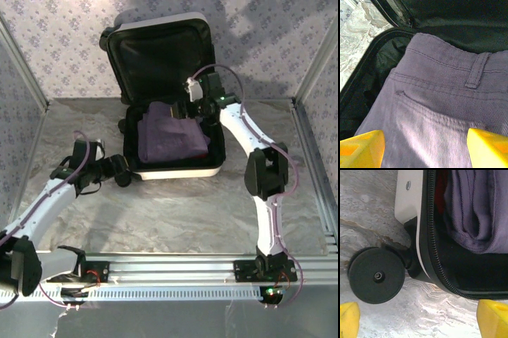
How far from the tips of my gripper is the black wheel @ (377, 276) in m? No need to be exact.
Around 0.10 metres
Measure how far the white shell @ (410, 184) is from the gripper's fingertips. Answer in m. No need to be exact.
Around 0.14 metres
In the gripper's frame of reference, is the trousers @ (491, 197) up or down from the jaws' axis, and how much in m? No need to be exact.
0.04 metres up
